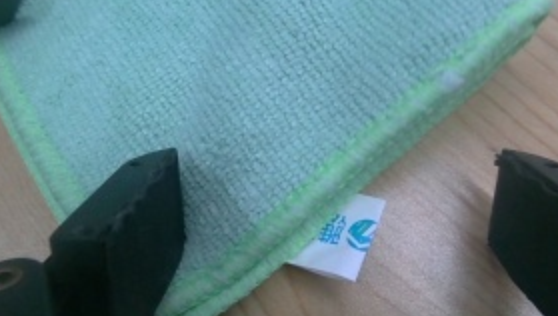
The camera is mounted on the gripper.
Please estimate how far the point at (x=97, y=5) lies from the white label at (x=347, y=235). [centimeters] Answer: The actual distance between the point at (x=97, y=5) and the white label at (x=347, y=235) is close to 8.6 cm.
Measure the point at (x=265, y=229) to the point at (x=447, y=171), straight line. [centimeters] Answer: In the real scene, the point at (x=265, y=229) and the point at (x=447, y=171) are separated by 5.3 cm, point to point.
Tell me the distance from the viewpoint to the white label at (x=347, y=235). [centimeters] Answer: The z-distance from the camera to the white label at (x=347, y=235) is 8.7 cm.
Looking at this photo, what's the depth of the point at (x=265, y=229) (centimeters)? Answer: The point at (x=265, y=229) sits 8.5 cm from the camera.
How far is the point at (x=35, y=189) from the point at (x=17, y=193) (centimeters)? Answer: Measured in 3D, the distance from the point at (x=35, y=189) to the point at (x=17, y=193) is 0.5 cm.
